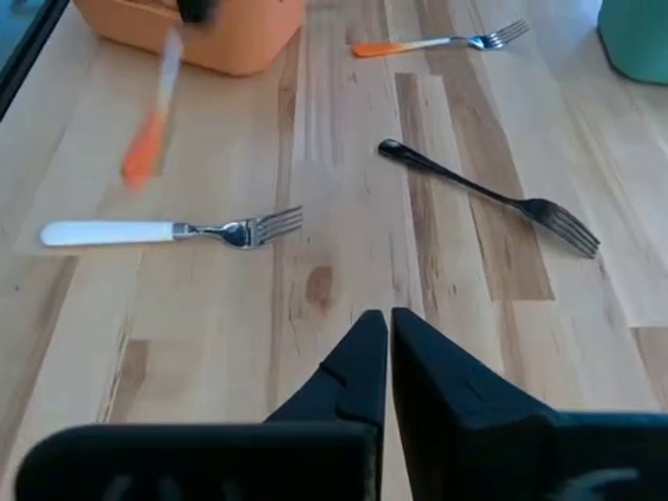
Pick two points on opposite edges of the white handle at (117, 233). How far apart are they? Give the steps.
Real size ≈ 8.4 cm
Endpoints: (41, 233), (171, 233)
Apparent size = 171 − 41 = 130 px
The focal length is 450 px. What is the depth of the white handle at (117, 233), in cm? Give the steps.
Distance = focal length × real size / apparent size = 450 × 8.4 / 130 = 29.1 cm
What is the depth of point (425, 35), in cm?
44.8
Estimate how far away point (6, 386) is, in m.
0.24
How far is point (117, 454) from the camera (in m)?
0.04
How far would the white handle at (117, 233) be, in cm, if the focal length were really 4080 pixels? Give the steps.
Distance = focal length × real size / apparent size = 4080 × 8.4 / 130 = 263.6 cm
